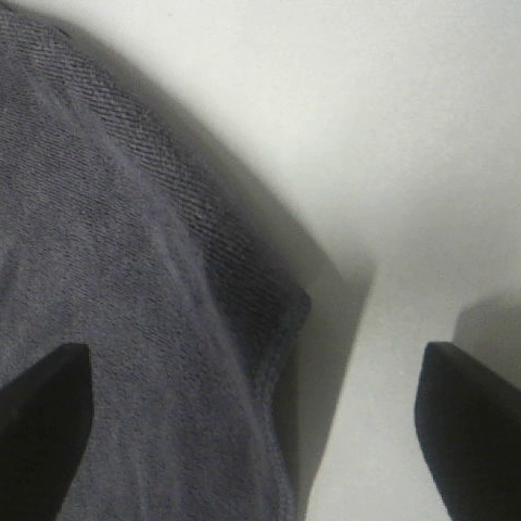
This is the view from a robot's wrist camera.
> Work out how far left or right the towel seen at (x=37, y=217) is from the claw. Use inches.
left: 3.3 inches
